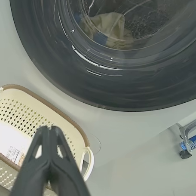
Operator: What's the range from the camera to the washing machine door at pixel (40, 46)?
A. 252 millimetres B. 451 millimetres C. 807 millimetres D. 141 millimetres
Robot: B. 451 millimetres
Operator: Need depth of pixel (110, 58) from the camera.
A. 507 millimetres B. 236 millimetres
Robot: A. 507 millimetres
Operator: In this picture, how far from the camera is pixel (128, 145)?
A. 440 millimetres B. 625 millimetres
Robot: B. 625 millimetres
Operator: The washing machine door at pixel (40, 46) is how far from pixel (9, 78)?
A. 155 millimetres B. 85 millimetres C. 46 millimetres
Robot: A. 155 millimetres
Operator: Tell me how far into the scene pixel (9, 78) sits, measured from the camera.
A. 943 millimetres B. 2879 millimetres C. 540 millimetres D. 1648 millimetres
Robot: C. 540 millimetres
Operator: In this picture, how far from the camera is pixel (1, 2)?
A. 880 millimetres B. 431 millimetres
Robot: B. 431 millimetres
